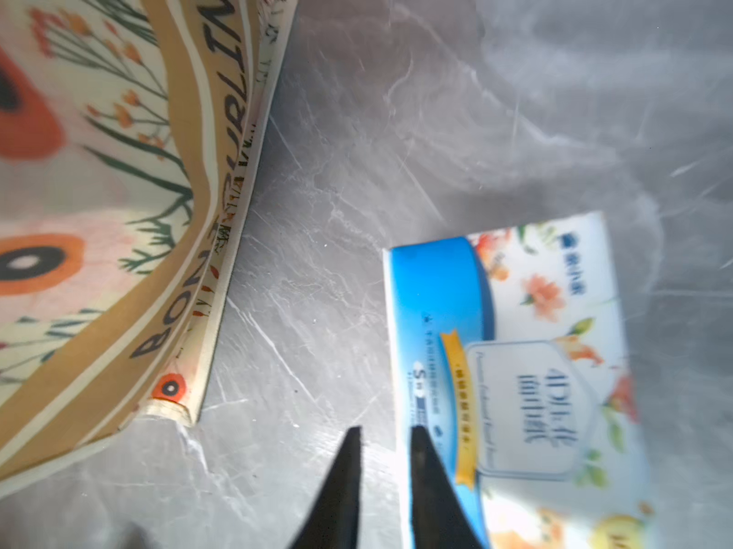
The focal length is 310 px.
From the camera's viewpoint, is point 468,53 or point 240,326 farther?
point 240,326

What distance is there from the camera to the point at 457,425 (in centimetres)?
11.5

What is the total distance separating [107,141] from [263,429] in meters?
0.199

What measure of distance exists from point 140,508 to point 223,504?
87mm

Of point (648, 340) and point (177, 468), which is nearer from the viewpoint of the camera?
point (648, 340)

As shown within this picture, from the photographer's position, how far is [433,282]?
0.124 m

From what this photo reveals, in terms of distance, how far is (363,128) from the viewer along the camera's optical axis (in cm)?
23.1

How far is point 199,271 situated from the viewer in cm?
17.1

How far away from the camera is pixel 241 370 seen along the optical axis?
0.248 metres

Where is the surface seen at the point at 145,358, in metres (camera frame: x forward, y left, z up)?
(0.171, 0.115, -0.041)

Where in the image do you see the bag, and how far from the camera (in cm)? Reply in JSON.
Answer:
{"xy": [74, 199], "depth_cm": 9.3}

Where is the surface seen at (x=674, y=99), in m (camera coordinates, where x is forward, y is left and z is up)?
(0.160, -0.173, 0.092)

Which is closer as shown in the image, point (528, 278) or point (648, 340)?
point (528, 278)

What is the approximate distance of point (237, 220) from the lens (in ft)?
0.863

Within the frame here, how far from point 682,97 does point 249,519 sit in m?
0.372

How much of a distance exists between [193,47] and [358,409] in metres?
0.199

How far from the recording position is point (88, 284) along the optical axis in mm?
109

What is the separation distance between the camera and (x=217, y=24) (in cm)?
14.3
